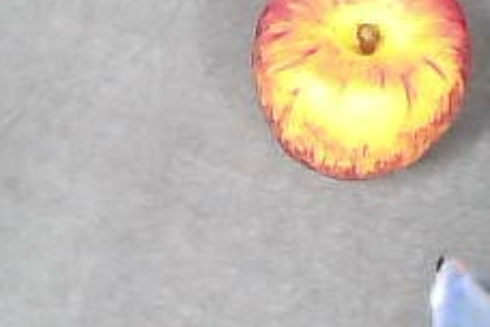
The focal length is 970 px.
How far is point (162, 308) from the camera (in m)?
0.345
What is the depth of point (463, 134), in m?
0.345
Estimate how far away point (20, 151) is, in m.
0.386
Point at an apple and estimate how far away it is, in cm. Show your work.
Location: (364, 46)
Edges: (254, 62), (469, 62)
Apparent size = 469 - 254 = 215 px
Physical size ≈ 6.5 cm
Distance from the camera = focal length * physical size / apparent size = 970 * 6.5 / 215 = 29.3 cm
